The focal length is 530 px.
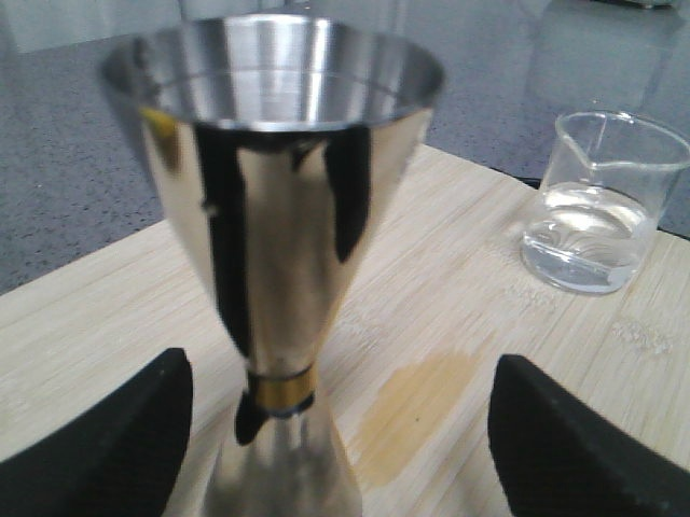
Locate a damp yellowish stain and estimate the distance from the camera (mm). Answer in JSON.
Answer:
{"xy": [415, 409], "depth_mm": 165}

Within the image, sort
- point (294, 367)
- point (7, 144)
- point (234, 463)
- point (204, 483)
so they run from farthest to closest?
point (7, 144) → point (204, 483) → point (234, 463) → point (294, 367)

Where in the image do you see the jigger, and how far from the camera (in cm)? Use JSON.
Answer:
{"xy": [284, 236], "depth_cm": 6.8}

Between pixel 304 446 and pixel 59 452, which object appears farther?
pixel 304 446

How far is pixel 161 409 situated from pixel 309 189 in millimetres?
55

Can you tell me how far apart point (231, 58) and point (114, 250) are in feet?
0.498

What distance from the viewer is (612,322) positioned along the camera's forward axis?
0.204 metres

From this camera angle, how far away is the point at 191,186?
0.211ft

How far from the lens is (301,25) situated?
0.093m

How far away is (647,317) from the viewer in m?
0.208

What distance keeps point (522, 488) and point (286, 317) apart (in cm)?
5.5

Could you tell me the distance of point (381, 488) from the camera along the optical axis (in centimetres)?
14.4

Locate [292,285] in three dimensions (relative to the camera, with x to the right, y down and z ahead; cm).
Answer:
(-0.8, 0.7, 7.6)

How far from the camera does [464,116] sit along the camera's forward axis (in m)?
0.415

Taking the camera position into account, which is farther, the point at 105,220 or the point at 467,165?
the point at 467,165

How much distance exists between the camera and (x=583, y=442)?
0.079 meters

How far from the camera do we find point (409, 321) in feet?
0.646

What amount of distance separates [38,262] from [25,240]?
2.0cm

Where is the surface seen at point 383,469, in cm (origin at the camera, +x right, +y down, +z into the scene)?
(1.0, 6.4, 14.8)
